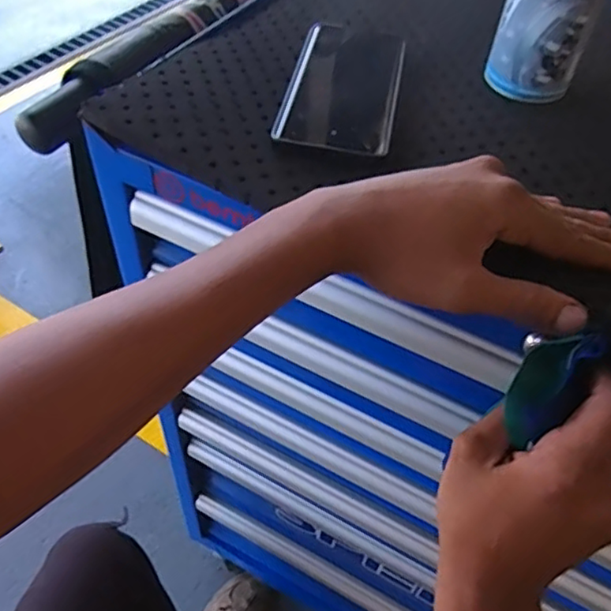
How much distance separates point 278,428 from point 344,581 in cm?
32.5

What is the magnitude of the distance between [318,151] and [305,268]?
129 millimetres

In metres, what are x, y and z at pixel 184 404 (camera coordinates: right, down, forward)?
(-0.139, 0.114, 0.694)

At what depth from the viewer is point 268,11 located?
554 mm

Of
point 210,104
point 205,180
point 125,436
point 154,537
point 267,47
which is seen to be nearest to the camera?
point 125,436

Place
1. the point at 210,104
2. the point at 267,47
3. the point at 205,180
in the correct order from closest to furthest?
the point at 205,180, the point at 210,104, the point at 267,47

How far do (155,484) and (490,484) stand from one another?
1.09 meters

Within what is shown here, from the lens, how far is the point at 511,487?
1.004ft

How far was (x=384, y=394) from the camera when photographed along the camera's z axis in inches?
19.11

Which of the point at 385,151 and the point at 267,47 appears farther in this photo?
the point at 267,47

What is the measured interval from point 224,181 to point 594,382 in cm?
24.6

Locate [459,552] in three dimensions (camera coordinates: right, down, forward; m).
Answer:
(0.084, 0.135, 0.330)

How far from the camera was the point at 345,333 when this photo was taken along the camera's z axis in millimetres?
465

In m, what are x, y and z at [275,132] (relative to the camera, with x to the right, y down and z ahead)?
(-0.021, -0.119, 0.416)

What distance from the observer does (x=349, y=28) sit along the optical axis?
52.7cm

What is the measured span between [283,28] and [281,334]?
0.27 m

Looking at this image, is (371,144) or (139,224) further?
(139,224)

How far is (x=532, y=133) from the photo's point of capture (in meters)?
0.45

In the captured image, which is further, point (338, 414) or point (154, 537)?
point (154, 537)

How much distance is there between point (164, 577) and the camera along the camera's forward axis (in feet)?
3.81

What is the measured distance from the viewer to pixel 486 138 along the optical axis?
44.6cm

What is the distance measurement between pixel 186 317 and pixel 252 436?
0.43m

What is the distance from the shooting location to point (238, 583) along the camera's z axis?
3.669 ft
